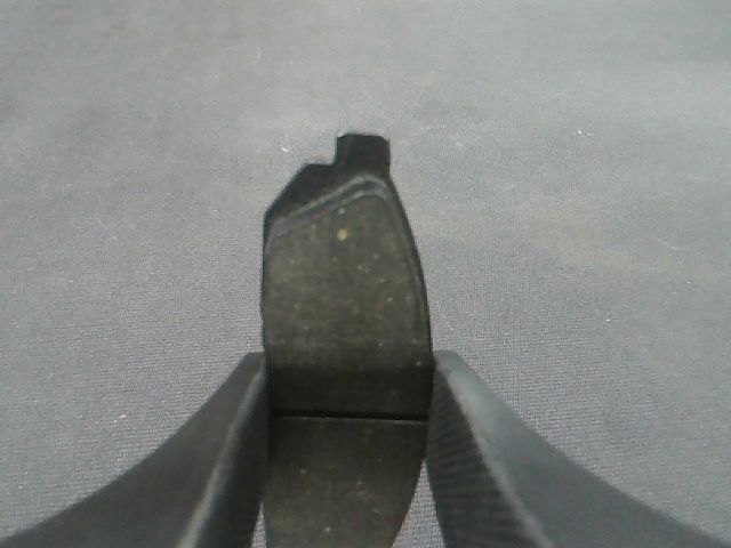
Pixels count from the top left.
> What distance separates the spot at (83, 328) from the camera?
about 14.1 in
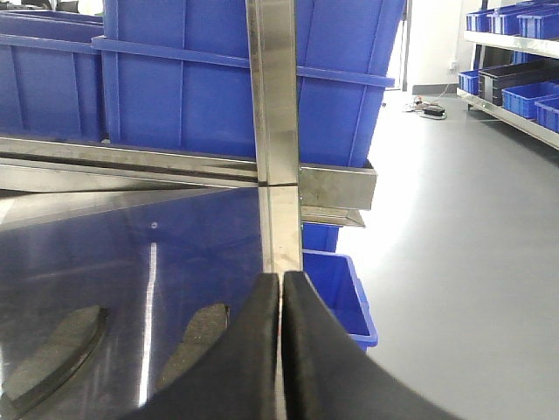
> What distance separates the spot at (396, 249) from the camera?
about 84.2 in
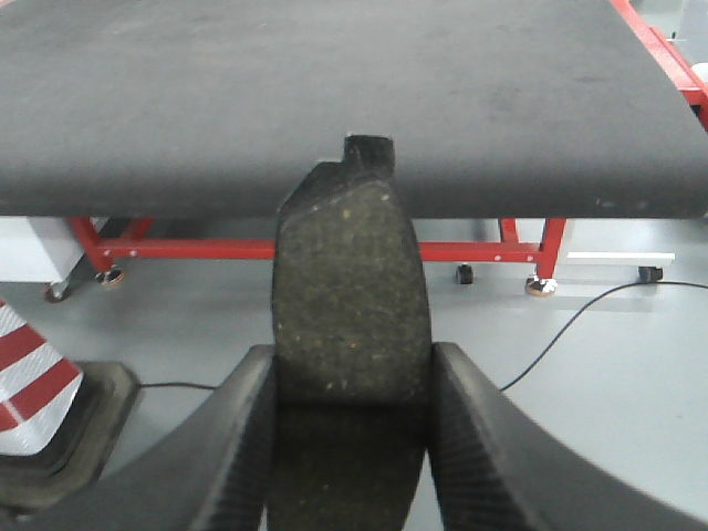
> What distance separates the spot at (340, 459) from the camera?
about 4.7 in
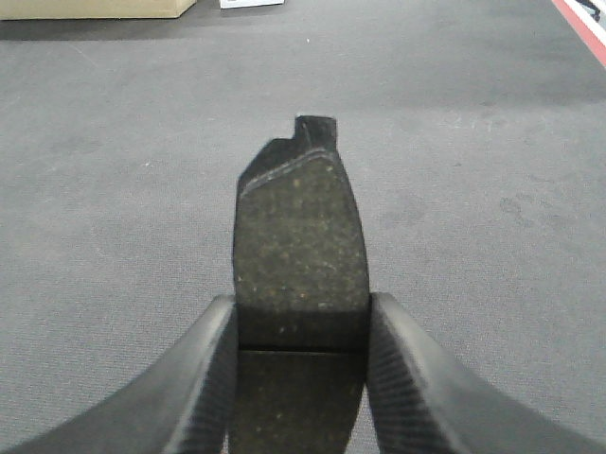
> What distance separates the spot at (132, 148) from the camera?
about 24.4 in
